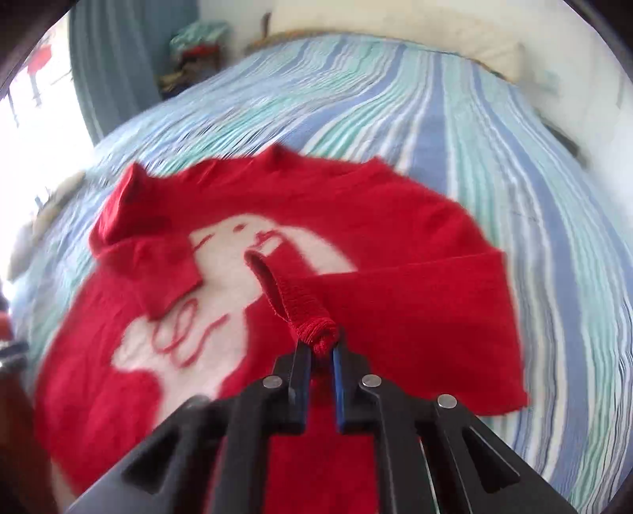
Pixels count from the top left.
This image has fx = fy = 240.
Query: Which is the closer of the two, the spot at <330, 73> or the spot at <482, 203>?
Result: the spot at <482, 203>
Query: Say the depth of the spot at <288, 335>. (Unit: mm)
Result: 154 millimeters
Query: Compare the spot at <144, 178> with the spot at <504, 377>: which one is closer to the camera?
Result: the spot at <504, 377>
